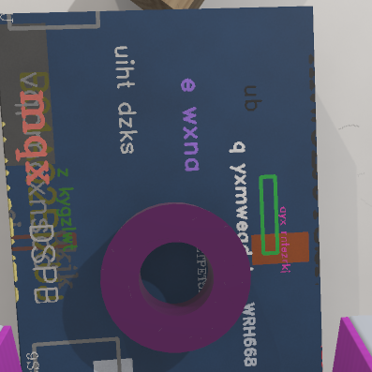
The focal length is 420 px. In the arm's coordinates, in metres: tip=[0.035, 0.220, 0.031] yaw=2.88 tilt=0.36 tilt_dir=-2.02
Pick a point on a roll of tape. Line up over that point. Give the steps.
Roll of tape: at (193, 313)
Spot straight below the gripper: (166, 282)
Gap right in the image ~ 0.010 m
Gap up in the image ~ -0.010 m
Image right, in the arm's axes = (cos(yaw), sin(yaw)) = (cos(2.88), sin(2.88)) = (-0.966, 0.259)
Image up, in the arm's axes = (-sin(yaw), cos(yaw)) = (-0.259, -0.966)
Move = gap right * image right + gap up * image up = 0.010 * (-0.966, 0.259) + (-0.010) * (-0.259, -0.966) = (-0.007, 0.012) m
Goal = tip + move = (0.035, 0.220) + (-0.007, 0.012) = (0.028, 0.232) m
Length of the move = sqrt((-0.007)**2 + 0.012**2) = 0.014 m
Already lined up (within 0.02 m)? 0.014 < 0.02, so yes
